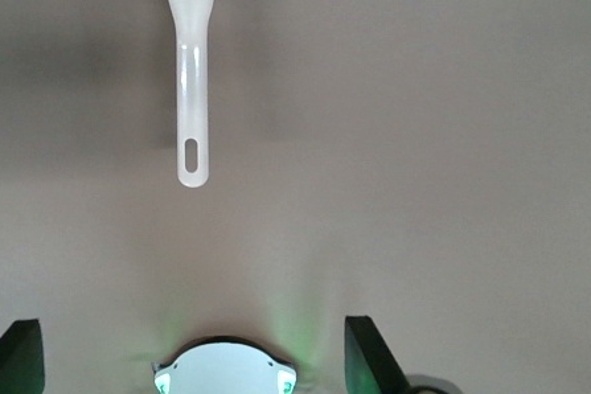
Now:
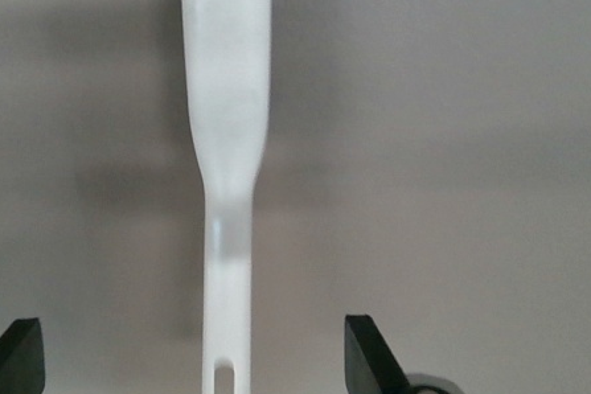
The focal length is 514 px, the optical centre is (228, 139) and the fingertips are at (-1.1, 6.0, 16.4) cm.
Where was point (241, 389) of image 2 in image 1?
[202, 156]
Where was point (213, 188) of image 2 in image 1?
[181, 24]
